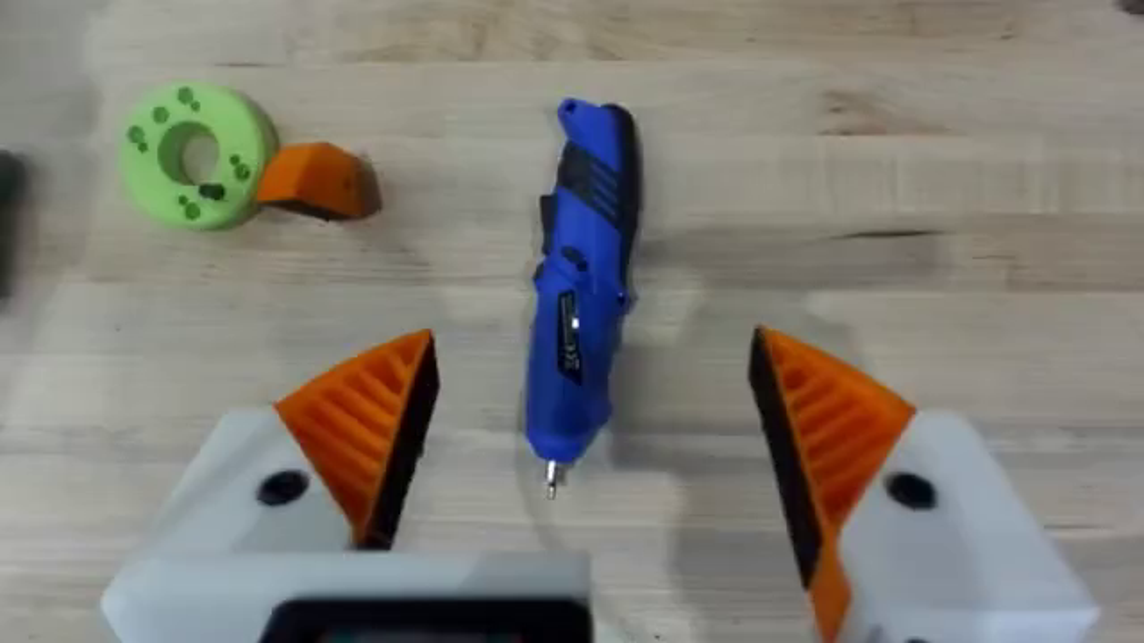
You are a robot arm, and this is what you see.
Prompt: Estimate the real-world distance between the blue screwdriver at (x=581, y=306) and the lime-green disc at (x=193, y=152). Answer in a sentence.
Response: In the real scene, the blue screwdriver and the lime-green disc are separated by 10.4 in, point to point.

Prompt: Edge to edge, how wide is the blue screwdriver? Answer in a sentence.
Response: The blue screwdriver is approximately 2.1 in in width.

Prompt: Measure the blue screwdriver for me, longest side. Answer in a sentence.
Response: The estimated length of the blue screwdriver is 8.0 in.

